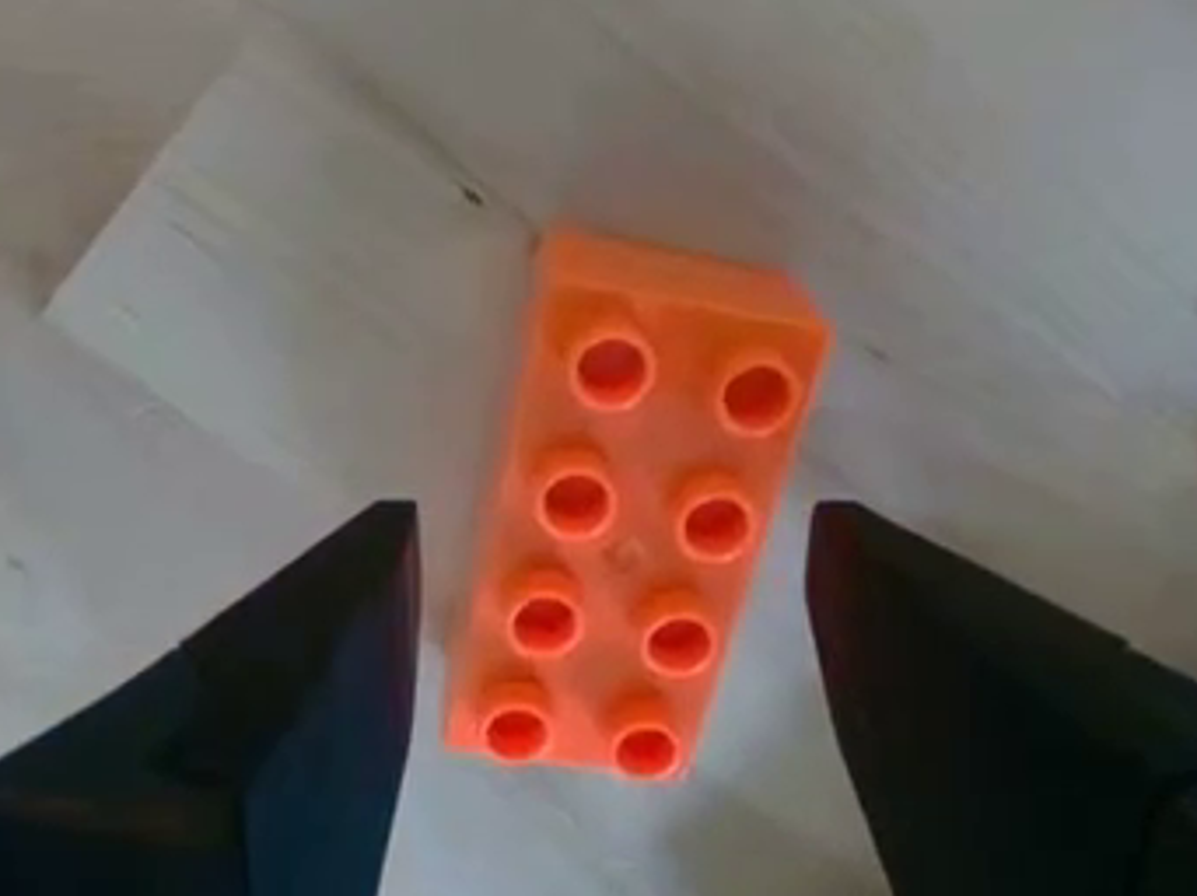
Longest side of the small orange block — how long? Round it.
7 centimetres.
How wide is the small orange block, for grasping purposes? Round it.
3 centimetres.
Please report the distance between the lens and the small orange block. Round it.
13 centimetres.
